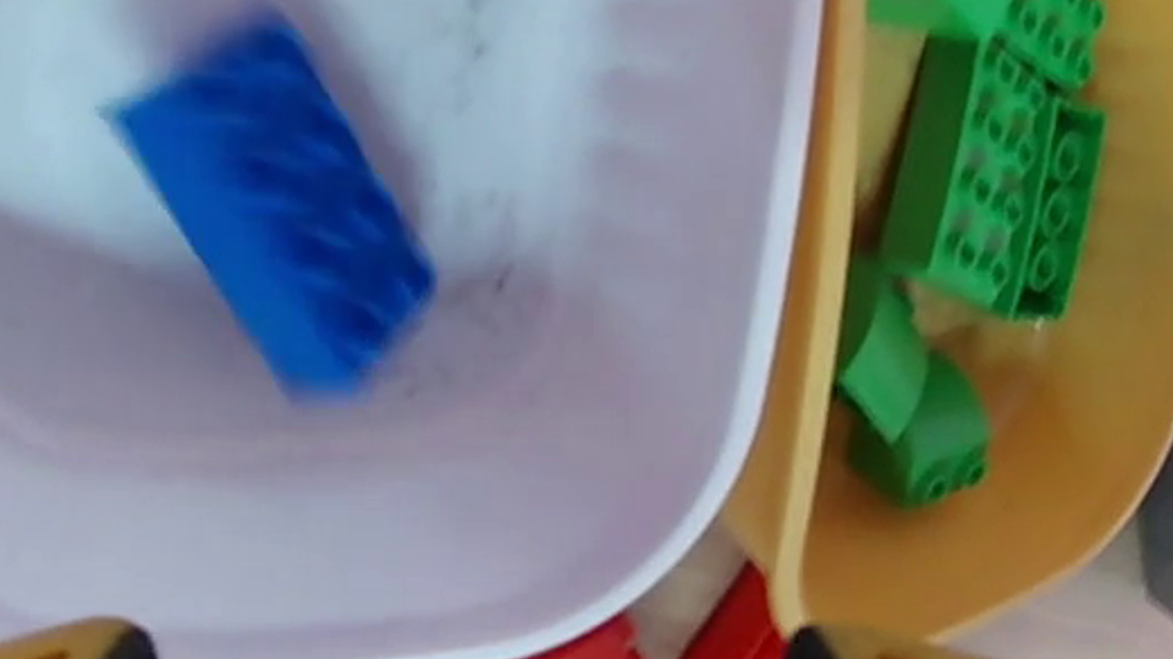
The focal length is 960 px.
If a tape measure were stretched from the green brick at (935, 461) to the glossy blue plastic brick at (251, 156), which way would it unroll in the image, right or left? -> left
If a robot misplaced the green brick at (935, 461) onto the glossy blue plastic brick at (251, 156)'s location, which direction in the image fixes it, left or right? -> right
